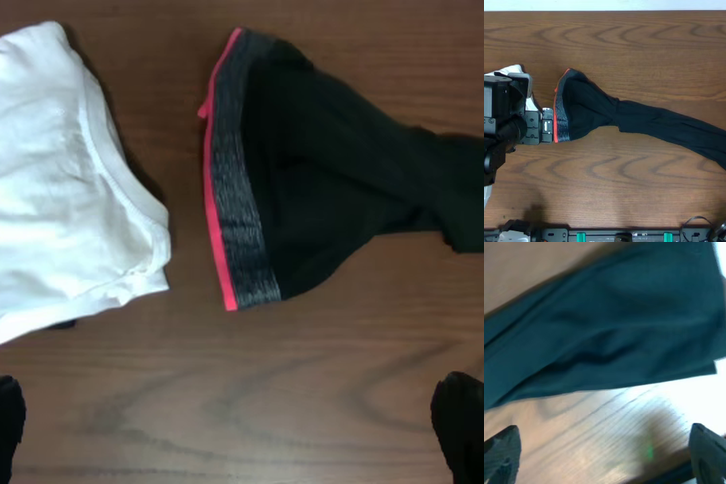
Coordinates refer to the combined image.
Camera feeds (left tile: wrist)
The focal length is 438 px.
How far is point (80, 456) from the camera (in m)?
0.35
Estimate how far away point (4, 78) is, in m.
0.34
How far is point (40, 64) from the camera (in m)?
0.35
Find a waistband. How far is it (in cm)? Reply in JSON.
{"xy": [234, 202], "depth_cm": 36.4}
